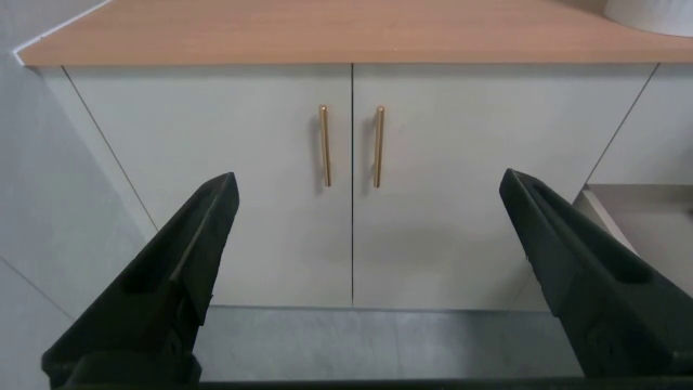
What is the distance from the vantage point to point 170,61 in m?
0.452

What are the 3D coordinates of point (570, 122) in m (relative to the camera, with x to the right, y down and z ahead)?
(0.342, -0.116, 0.530)

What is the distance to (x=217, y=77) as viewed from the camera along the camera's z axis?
0.474 meters

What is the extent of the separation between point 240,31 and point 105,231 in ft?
1.364

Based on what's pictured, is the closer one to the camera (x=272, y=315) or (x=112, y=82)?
(x=112, y=82)

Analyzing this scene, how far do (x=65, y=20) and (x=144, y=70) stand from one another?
0.669 ft

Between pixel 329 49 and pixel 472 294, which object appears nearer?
pixel 329 49

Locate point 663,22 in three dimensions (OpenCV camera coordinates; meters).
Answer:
(0.427, -0.237, 0.467)

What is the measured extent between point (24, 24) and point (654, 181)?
3.357 ft

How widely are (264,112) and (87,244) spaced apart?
1.205ft

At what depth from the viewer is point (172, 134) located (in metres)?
0.543

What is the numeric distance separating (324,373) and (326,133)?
0.707m

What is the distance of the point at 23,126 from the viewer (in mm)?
461

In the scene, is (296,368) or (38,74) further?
(296,368)

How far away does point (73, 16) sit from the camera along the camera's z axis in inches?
21.67

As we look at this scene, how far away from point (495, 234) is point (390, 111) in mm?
379

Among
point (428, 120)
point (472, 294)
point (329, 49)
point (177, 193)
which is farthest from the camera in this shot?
point (472, 294)

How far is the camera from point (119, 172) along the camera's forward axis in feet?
1.956

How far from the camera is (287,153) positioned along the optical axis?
22.54 inches

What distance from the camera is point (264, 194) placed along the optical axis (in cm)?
64.0

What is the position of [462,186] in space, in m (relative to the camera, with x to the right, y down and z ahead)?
(0.211, -0.022, 0.629)

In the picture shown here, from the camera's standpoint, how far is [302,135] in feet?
1.796

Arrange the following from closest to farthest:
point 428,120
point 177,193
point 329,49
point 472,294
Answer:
point 329,49 < point 428,120 < point 177,193 < point 472,294
